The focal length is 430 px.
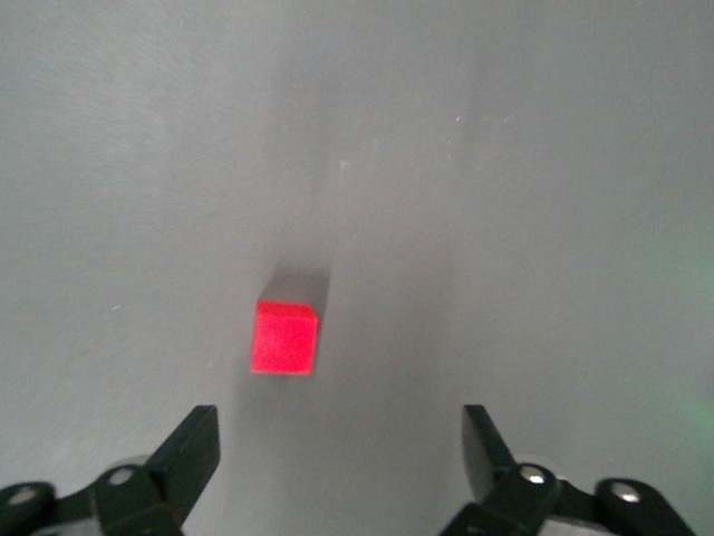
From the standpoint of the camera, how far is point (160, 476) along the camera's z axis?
0.114 meters

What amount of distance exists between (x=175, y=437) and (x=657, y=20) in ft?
1.344

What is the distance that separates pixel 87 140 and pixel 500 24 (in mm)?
268

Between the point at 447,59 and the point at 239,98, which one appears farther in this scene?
the point at 447,59

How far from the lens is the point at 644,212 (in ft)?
1.132

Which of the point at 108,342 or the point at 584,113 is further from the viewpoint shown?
the point at 584,113

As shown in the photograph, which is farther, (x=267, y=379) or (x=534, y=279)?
(x=534, y=279)

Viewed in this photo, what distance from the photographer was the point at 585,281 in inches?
13.44

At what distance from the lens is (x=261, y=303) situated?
0.275m

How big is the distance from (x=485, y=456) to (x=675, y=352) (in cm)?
35.9

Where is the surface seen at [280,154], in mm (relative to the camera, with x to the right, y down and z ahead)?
(-49, -71, 266)

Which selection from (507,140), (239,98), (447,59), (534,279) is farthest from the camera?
(534,279)

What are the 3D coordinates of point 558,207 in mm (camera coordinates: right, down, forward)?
(149, -47, 323)

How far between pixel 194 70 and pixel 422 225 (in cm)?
16.9

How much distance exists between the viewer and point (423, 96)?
283 mm

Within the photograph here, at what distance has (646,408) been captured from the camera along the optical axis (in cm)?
38.2

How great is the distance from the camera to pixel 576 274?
33.8 centimetres

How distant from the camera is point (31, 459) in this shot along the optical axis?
25.8 centimetres

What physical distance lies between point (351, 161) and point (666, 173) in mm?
261

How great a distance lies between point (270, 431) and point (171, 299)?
112 millimetres

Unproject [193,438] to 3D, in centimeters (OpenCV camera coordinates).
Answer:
(-5.1, 5.1, 13.0)

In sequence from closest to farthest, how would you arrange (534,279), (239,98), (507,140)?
1. (239,98)
2. (507,140)
3. (534,279)

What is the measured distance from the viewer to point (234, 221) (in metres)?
0.266
